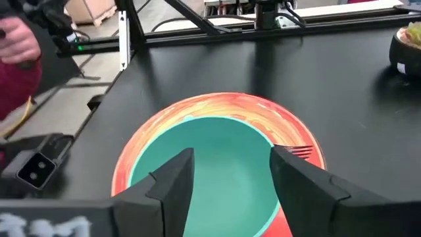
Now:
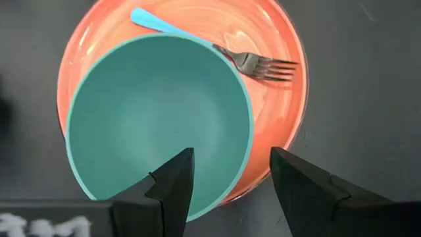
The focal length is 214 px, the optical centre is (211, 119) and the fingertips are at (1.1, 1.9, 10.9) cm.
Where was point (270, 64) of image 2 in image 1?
[293, 151]
